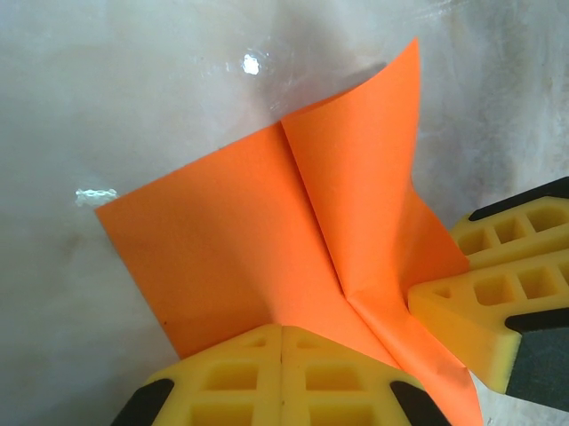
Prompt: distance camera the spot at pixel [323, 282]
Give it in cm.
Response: Around 10.4 centimeters

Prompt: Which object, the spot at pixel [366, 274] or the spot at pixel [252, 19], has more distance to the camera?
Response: The spot at pixel [366, 274]

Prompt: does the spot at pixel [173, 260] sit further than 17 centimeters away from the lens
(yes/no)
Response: No

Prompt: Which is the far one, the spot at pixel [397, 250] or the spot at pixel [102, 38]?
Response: The spot at pixel [397, 250]

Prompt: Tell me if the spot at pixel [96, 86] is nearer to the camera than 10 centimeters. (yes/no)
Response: Yes

